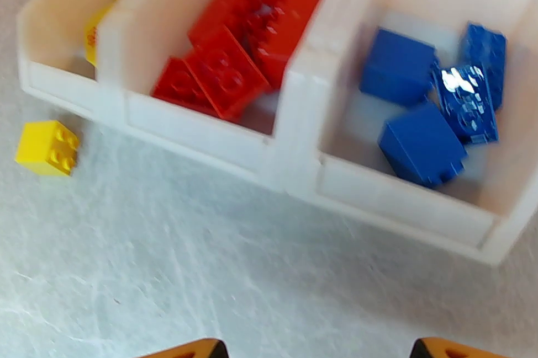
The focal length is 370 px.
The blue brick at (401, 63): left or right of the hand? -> Right!
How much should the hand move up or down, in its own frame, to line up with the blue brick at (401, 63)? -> The gripper's vertical error to the blue brick at (401, 63), expressed in its own frame, is 40 millimetres up.
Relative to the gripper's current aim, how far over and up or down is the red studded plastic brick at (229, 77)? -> I'd say 46 millimetres to the left and 35 millimetres up.
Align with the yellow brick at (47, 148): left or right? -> That's left.
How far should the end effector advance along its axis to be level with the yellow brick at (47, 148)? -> Roughly 129 millimetres.
